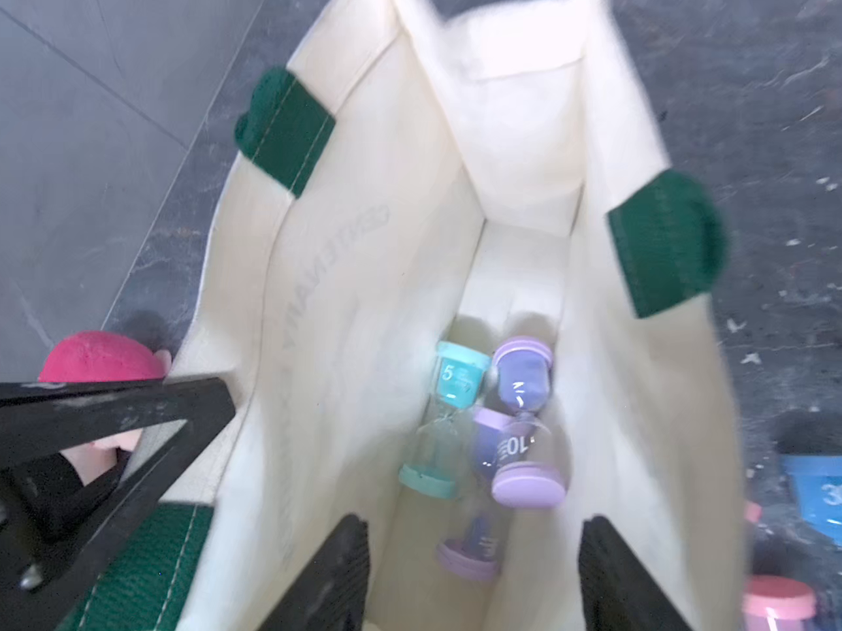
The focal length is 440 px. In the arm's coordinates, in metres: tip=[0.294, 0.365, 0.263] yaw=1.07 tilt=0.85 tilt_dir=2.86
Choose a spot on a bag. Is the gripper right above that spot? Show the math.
Bag: at (456, 196)
Going straight down, the gripper lands at: (554, 488)
Gap right in the image ≈ -0.060 m
Gap up in the image ≈ 0.178 m
Image right, in the arm's axes = (cos(yaw), sin(yaw)) = (cos(1.07), sin(1.07)) = (0.480, 0.877)
Image up, in the arm's axes = (-sin(yaw), cos(yaw)) = (-0.877, 0.480)
Move = gap right · image right + gap up · image up = -0.060 · (0.480, 0.877) + 0.178 · (-0.877, 0.480) = (-0.185, 0.033) m
New position = tip + move = (0.294, 0.365) + (-0.185, 0.033) = (0.109, 0.398) m
Length of the move = √((-0.185)² + 0.033²) = 0.188 m
Lined up (within 0.02 m)? 0.188 ≥ 0.02, so no
